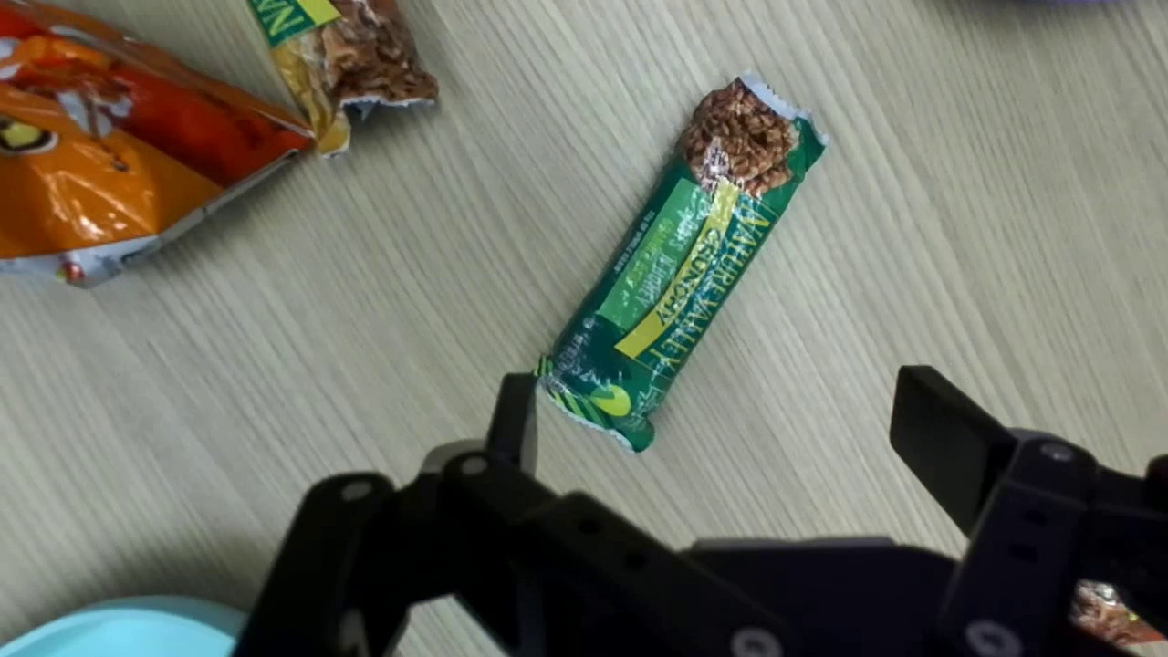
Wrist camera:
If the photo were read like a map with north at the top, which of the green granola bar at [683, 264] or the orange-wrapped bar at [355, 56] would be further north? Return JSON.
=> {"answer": "the orange-wrapped bar"}
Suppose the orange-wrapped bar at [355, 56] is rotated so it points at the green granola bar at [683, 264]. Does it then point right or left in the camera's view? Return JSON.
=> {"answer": "right"}
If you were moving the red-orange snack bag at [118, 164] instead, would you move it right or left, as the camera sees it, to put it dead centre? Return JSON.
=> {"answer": "right"}
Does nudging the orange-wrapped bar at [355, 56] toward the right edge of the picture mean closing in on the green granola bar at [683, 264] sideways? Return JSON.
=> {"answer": "yes"}
